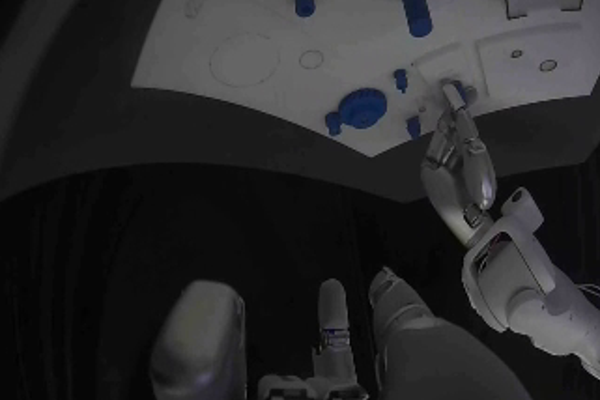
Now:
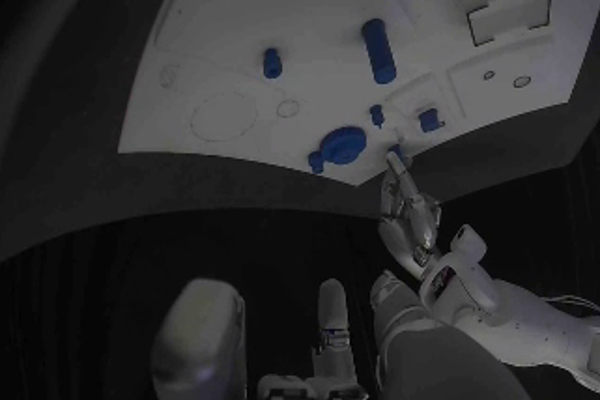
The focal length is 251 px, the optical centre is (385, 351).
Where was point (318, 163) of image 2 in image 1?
[335, 125]
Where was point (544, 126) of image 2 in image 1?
[564, 118]
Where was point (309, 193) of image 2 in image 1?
[322, 159]
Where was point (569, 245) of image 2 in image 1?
[576, 247]
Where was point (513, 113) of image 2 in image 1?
[535, 98]
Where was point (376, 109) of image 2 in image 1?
[400, 73]
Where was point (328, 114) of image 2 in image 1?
[351, 72]
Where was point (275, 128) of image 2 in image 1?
[296, 79]
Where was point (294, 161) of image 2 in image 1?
[311, 120]
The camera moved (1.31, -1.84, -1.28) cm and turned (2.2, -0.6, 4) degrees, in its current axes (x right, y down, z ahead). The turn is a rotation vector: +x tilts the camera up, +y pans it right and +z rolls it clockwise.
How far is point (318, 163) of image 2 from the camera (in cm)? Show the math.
Same point in image 1: (335, 125)
Lens distortion: too large to triangulate
Depth by eye ≈ 29.1 cm
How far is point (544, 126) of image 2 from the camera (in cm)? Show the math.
Same point in image 1: (564, 118)
Lens distortion: too large to triangulate
Depth by eye ≈ 32.2 cm
